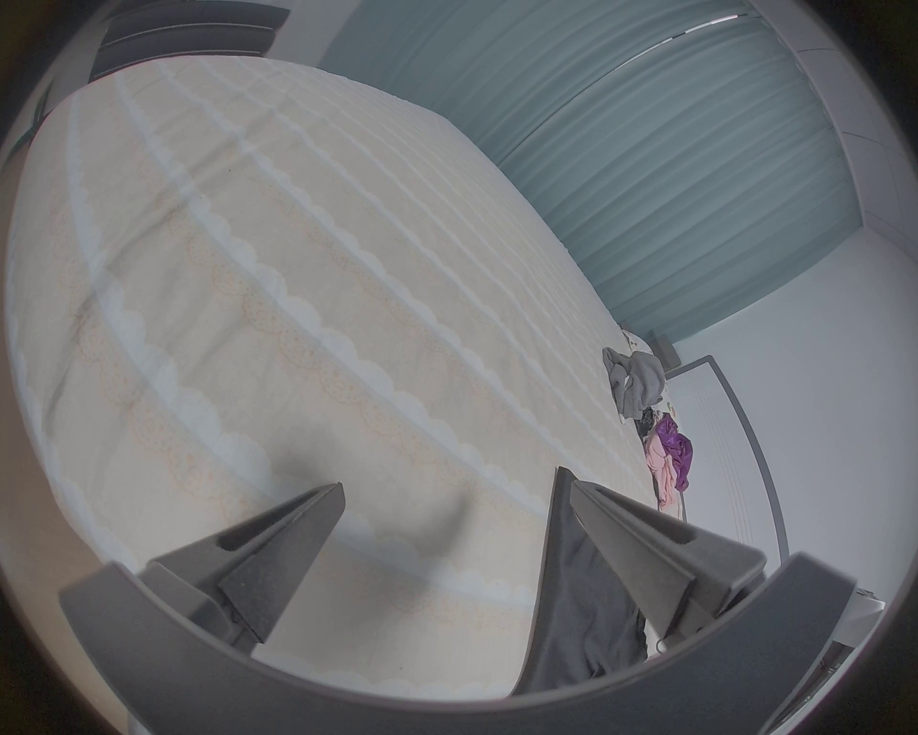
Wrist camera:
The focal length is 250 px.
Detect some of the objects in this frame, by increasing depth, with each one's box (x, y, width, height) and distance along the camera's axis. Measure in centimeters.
gray cloth: [602, 347, 64, 72], 50.6 cm
purple cloth: [655, 413, 38, 79], 54.8 cm
pink cloth: [645, 432, 33, 76], 55.2 cm
black cloth: [635, 407, 20, 36], 60.1 cm

